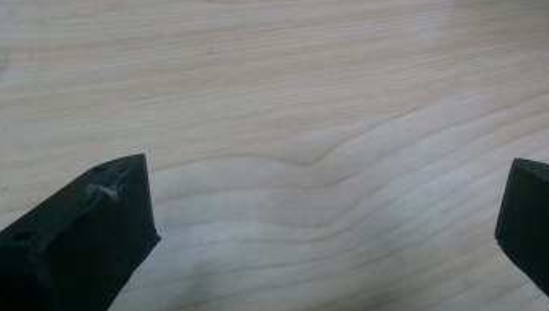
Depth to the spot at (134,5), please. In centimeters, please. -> 18.6 cm.
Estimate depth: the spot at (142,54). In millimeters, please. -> 167 mm.
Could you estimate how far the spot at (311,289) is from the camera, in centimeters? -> 11.1 cm.
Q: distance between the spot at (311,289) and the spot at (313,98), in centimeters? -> 7.9 cm.
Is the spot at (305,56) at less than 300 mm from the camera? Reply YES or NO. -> YES.
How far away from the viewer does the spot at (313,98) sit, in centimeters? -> 15.3 cm.
